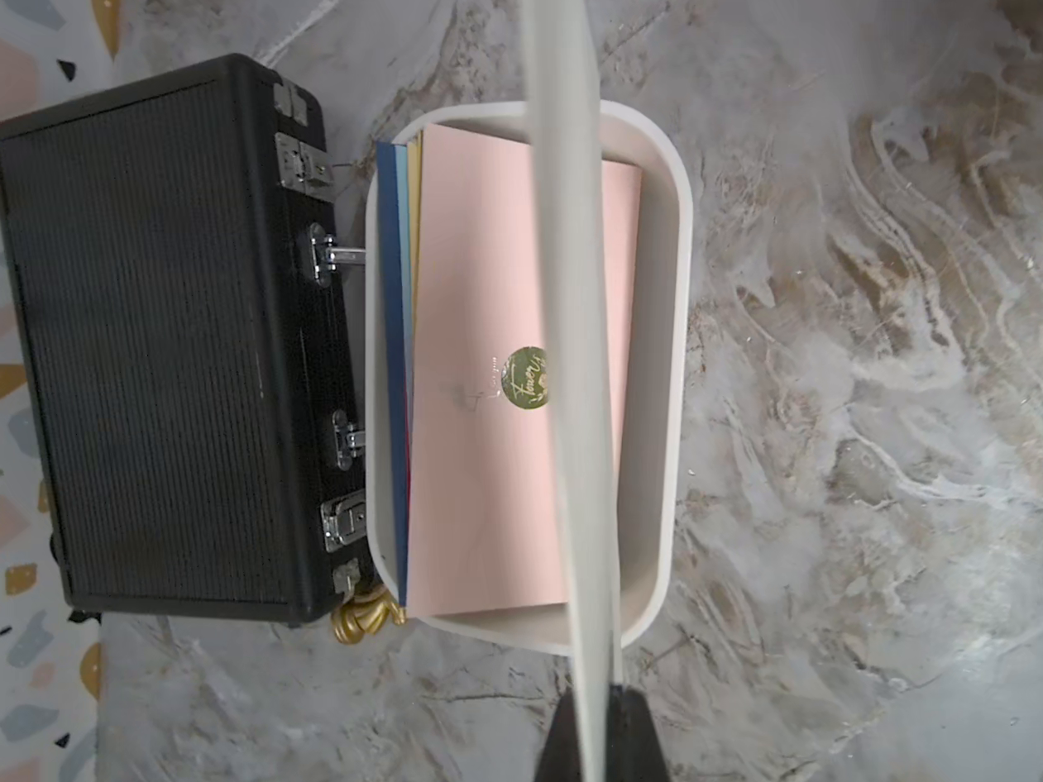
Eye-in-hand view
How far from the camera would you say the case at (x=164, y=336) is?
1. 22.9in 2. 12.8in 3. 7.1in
2. 12.8in

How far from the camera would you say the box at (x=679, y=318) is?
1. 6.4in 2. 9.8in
2. 9.8in

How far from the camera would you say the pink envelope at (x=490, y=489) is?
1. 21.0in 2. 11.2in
2. 11.2in

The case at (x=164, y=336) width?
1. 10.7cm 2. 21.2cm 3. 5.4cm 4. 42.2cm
2. 21.2cm

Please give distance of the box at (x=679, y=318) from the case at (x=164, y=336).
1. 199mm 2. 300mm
2. 300mm

